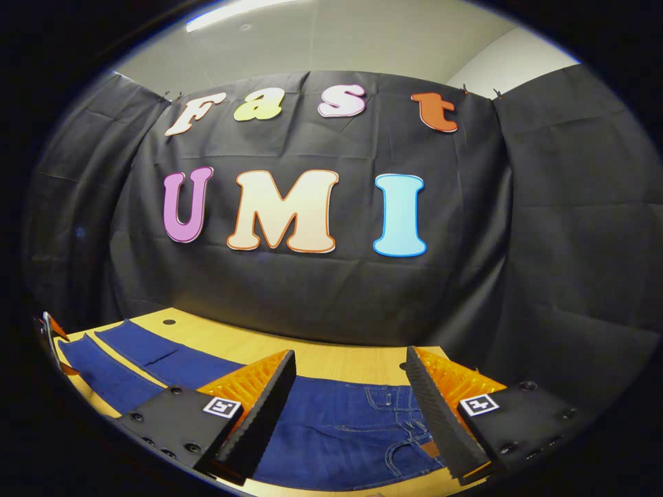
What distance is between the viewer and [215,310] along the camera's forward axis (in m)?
0.691

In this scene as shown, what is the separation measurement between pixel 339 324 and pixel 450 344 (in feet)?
1.430

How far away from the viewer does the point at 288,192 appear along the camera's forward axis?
2.125 ft

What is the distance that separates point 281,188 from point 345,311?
1.554ft

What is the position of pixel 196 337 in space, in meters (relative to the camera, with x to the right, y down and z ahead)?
(-0.453, 0.321, 0.568)

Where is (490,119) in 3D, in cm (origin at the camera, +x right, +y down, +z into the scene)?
(66.5, -65.5, 60.1)

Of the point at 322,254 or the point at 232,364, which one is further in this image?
the point at 322,254

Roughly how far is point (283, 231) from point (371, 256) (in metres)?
0.275

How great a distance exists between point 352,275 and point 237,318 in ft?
1.444

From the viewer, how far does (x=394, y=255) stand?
63.4 centimetres

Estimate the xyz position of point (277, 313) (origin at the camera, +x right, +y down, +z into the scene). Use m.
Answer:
(-0.176, 0.235, 0.667)

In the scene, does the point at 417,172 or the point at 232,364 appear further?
the point at 417,172

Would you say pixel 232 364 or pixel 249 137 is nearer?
pixel 232 364

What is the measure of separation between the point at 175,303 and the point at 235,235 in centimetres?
45.5

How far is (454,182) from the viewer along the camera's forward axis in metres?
0.616

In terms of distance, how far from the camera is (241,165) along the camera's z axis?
2.172 ft

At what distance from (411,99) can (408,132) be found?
21.2cm

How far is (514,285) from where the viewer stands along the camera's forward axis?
0.583 metres

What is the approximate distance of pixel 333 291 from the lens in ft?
2.124

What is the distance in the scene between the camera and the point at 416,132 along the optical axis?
0.624 metres

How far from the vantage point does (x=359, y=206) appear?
0.635 m
